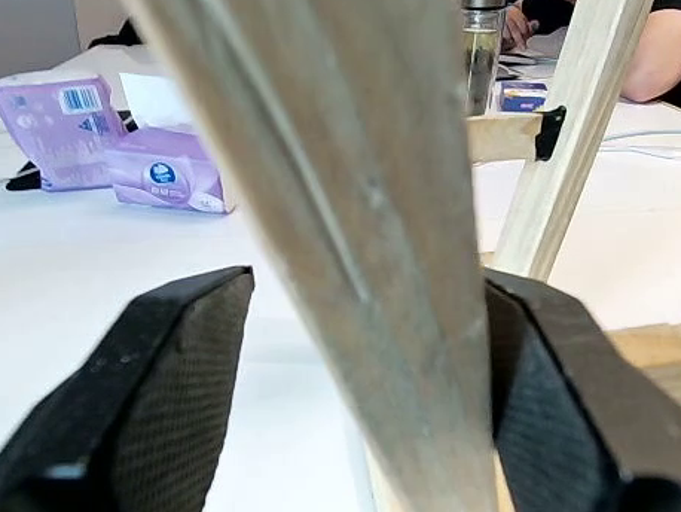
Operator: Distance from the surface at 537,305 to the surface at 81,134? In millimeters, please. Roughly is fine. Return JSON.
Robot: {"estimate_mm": 509}
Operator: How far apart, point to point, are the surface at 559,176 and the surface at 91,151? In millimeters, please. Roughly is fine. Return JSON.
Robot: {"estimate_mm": 457}
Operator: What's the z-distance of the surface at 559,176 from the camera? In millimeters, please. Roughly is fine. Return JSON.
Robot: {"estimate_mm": 208}
